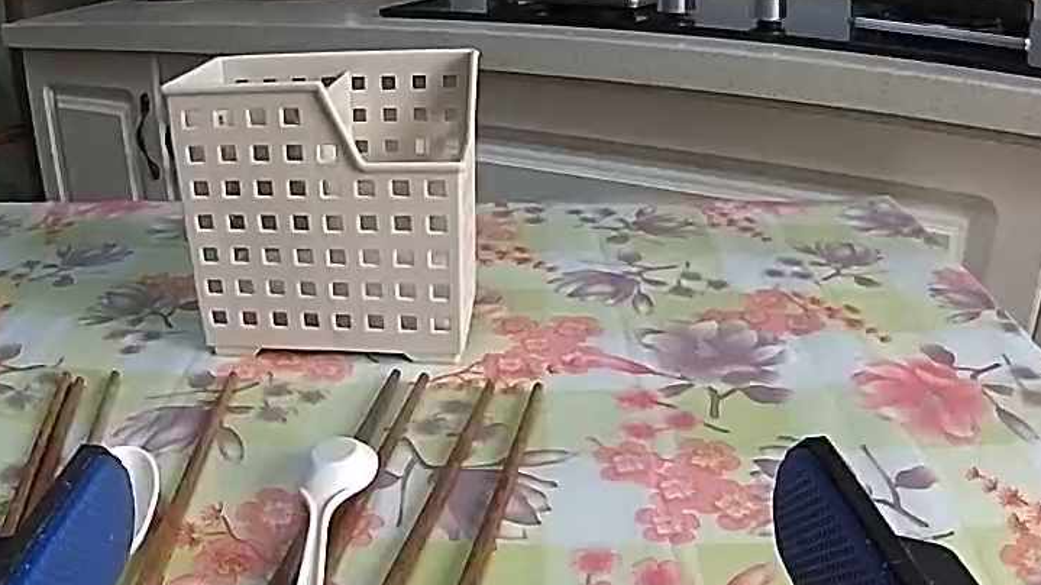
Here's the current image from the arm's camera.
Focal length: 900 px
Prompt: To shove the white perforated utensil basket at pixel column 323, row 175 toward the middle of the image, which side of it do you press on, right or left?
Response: left

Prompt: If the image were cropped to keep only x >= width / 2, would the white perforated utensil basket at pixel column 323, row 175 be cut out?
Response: yes

